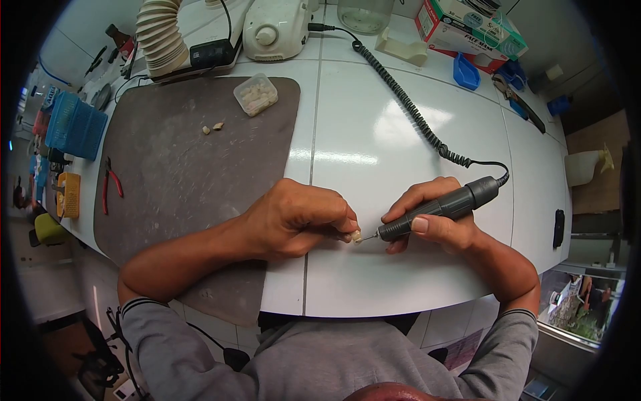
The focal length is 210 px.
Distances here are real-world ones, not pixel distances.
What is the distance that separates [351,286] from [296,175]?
167mm

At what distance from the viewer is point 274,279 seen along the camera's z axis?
261 millimetres

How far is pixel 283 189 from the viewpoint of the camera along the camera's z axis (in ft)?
0.625

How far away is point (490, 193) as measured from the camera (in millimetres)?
160

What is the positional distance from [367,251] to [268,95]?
0.851ft

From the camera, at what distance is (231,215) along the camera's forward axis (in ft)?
0.866

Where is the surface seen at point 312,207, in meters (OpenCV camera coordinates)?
(-0.009, 0.012, 0.178)

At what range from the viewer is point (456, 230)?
16.7cm

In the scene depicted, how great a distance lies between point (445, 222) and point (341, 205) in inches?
3.94

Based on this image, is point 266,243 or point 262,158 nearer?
point 266,243

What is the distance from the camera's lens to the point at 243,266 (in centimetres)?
25.9

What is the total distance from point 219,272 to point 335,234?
0.600ft

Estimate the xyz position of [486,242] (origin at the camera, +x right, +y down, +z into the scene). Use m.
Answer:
(0.220, 0.065, 0.206)

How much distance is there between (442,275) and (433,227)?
0.139m

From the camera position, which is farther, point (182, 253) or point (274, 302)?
point (274, 302)

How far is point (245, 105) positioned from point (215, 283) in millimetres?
267

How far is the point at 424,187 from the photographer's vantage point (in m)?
0.197

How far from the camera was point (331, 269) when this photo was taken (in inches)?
10.32

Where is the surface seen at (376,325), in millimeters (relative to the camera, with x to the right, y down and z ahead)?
(111, 272, 354)

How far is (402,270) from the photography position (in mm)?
255
